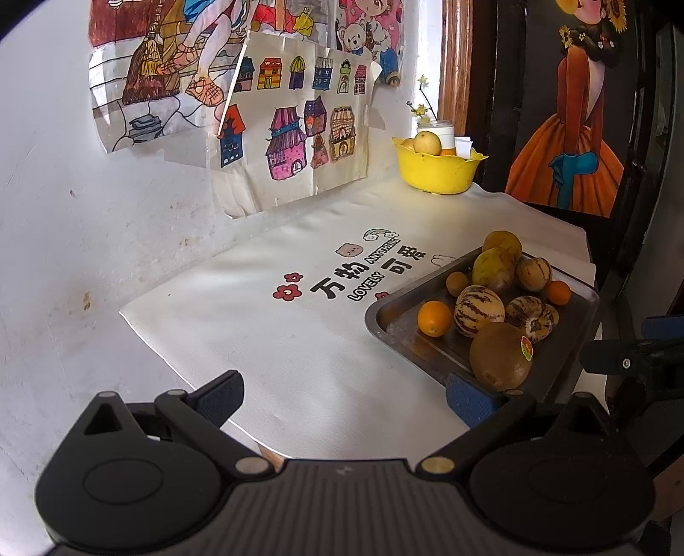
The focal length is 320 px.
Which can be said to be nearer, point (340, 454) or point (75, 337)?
point (340, 454)

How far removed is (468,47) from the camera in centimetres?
54.2

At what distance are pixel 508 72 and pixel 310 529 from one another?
109.0 cm

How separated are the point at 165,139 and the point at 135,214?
0.300ft

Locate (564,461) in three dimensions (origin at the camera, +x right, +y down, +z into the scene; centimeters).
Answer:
(4.9, 3.7, 5.1)

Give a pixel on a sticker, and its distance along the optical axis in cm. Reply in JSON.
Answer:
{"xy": [526, 348], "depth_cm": 22.2}

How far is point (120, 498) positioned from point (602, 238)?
5.147 ft

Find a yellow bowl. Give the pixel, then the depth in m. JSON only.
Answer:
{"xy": [436, 168], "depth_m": 0.588}

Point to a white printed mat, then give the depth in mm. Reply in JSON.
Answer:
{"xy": [265, 326], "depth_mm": 304}

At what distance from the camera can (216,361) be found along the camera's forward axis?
264 mm

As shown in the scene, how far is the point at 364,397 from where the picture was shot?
23.9cm

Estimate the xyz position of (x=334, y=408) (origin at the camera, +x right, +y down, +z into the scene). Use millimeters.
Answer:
(-8, 85, 231)

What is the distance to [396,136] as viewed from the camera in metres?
0.685

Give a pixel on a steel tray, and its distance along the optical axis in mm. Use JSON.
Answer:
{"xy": [385, 312], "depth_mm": 315}

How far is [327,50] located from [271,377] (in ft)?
1.603

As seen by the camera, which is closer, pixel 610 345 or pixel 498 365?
pixel 610 345

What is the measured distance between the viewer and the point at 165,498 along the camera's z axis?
4.3 centimetres

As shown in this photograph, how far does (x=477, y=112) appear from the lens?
70.8cm

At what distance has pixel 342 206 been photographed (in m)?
0.569

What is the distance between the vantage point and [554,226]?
57.1 centimetres

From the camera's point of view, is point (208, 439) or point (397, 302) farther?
point (397, 302)
